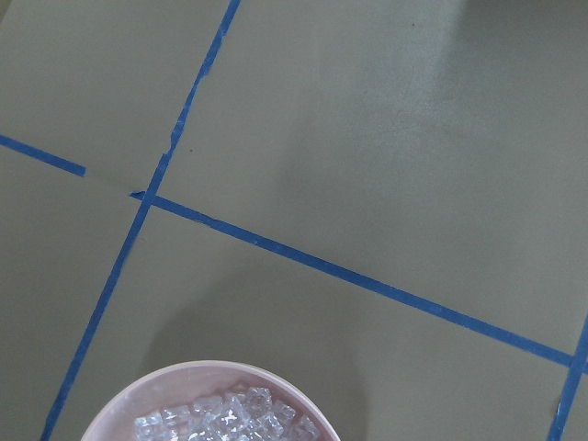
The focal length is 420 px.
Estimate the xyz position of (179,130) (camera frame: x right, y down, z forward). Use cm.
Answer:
(-11.3, -8.6, 41.5)

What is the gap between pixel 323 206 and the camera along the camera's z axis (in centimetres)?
39.1

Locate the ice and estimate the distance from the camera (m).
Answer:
(216,424), 0.340 m

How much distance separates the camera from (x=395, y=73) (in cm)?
40.2

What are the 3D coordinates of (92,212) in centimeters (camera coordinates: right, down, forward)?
(-19.7, -0.6, 41.3)

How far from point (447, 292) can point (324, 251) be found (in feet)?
0.369

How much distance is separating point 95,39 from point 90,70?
3.4cm

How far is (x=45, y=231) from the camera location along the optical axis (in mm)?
414

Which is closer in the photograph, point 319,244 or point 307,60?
point 319,244

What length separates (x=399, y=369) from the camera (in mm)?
364

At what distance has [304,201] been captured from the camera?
393 millimetres

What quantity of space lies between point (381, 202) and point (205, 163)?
0.171m

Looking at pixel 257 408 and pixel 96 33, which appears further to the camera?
pixel 96 33

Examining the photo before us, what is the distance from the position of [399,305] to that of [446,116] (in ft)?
0.585

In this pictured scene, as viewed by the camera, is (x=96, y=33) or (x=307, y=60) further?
(x=96, y=33)

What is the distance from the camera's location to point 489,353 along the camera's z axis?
0.359 metres

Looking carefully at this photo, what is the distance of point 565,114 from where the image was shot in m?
0.381

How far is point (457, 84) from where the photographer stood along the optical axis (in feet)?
1.295
